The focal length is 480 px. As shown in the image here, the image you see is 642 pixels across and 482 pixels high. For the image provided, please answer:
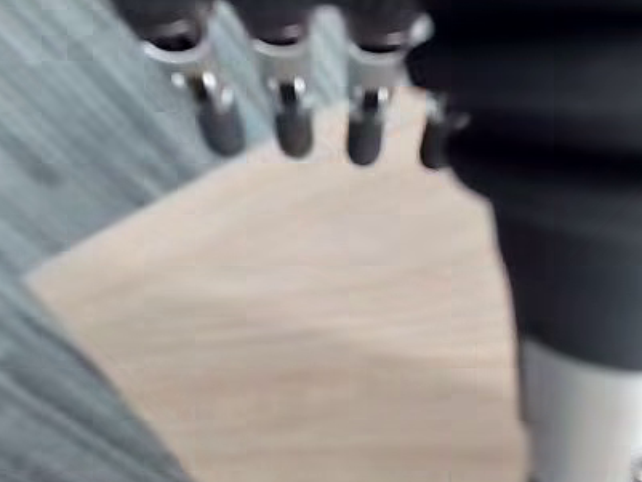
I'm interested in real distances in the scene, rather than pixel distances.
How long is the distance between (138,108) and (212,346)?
50.2cm

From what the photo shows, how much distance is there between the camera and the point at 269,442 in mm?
487

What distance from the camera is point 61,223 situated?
662 mm

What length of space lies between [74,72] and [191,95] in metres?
0.689

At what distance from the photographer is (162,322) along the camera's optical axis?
462mm

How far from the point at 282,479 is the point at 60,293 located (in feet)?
1.019

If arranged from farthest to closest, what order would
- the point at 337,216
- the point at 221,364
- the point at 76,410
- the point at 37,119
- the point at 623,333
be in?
1. the point at 37,119
2. the point at 76,410
3. the point at 221,364
4. the point at 337,216
5. the point at 623,333

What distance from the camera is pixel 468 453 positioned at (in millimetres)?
342

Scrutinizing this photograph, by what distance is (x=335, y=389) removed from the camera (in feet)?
1.256

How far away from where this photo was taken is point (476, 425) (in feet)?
1.052

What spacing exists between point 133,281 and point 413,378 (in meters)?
0.265

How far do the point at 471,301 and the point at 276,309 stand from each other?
15.4 cm

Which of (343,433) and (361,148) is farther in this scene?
(343,433)

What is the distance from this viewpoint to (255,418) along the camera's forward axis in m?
0.476

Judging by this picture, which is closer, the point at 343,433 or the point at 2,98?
the point at 343,433

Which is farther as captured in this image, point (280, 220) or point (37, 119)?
point (37, 119)

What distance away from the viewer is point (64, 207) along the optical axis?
2.204 ft

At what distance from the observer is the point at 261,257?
0.342 meters

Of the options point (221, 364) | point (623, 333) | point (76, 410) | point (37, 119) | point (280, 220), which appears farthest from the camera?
point (37, 119)

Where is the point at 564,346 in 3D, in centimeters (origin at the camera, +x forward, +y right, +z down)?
(7.0, 3.7, 1.6)

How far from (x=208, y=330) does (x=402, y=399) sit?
0.589ft

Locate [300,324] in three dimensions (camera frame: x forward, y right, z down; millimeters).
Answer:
(360, -15, 61)

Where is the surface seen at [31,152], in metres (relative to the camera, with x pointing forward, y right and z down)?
(0.661, -0.369, -0.113)
